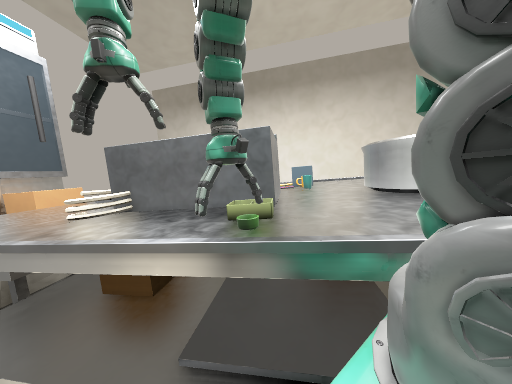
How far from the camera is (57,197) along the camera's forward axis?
158.6cm

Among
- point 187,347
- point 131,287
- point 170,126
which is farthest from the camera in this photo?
point 170,126

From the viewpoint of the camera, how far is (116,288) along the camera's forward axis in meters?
1.130

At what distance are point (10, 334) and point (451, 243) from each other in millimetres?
1663

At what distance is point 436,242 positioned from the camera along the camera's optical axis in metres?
0.096

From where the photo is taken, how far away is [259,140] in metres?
0.704

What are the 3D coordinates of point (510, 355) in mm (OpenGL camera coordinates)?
(105, -68, -77)

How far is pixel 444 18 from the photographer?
0.307ft

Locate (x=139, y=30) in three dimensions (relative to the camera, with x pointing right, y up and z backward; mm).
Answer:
(-1985, 2752, -3162)

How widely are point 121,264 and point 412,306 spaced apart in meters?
0.446

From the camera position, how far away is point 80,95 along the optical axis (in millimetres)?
345

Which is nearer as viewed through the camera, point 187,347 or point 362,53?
point 187,347

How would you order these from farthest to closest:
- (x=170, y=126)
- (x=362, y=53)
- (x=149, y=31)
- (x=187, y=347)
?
(x=170, y=126), (x=362, y=53), (x=149, y=31), (x=187, y=347)

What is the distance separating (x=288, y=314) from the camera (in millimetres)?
829

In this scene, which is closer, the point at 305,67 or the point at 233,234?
the point at 233,234

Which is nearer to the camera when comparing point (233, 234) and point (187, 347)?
point (233, 234)

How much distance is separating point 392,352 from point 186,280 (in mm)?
1334

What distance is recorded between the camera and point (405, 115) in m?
4.909

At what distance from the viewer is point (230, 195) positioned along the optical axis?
2.462 feet

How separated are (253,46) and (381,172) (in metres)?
4.224

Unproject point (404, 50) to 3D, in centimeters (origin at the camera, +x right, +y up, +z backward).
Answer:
(380.0, 362.1, -474.8)

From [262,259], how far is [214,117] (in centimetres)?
28.9

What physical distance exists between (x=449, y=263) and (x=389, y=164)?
80.4 centimetres
